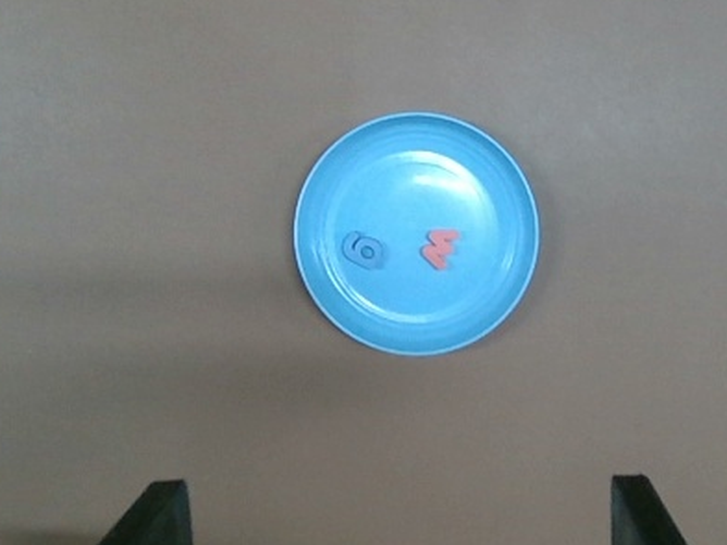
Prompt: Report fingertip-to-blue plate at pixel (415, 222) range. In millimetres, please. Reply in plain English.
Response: Looks like 434mm.

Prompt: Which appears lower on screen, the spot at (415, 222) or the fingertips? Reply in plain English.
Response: In the shot, the fingertips appear lower than the spot at (415, 222).

